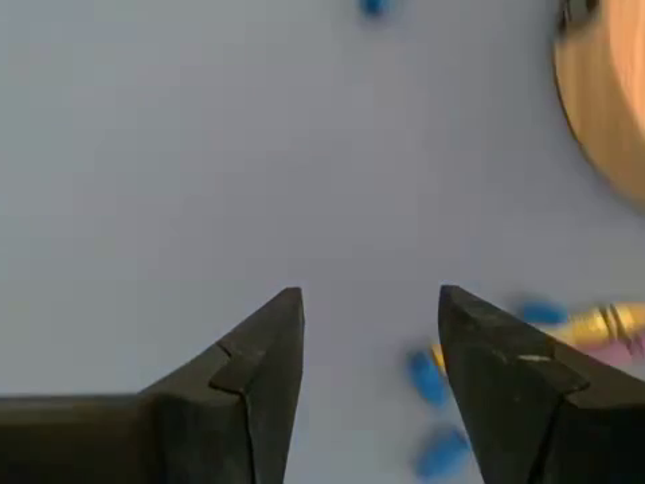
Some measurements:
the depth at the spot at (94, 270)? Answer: Approx. 16.8cm.
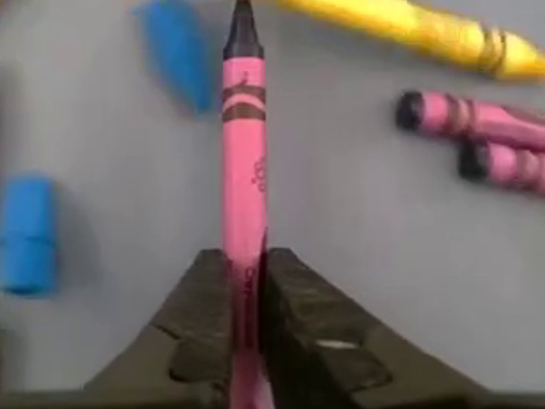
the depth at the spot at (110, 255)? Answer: Approx. 11.9cm.
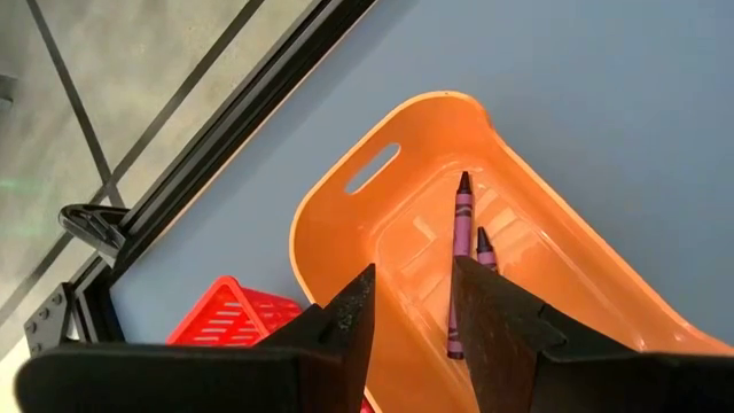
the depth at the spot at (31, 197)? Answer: Approx. 205.3cm.
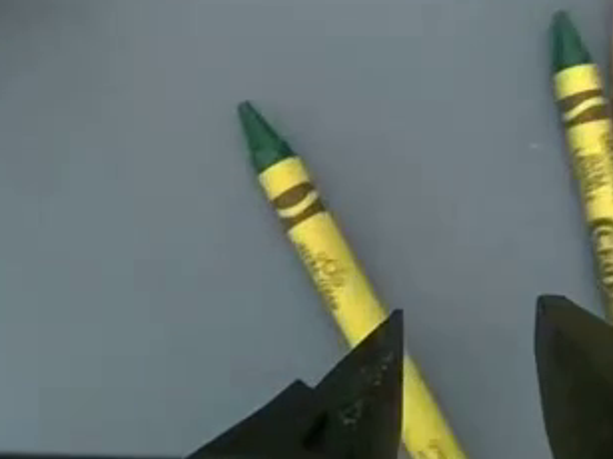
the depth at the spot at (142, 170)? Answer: Approx. 12.6cm.
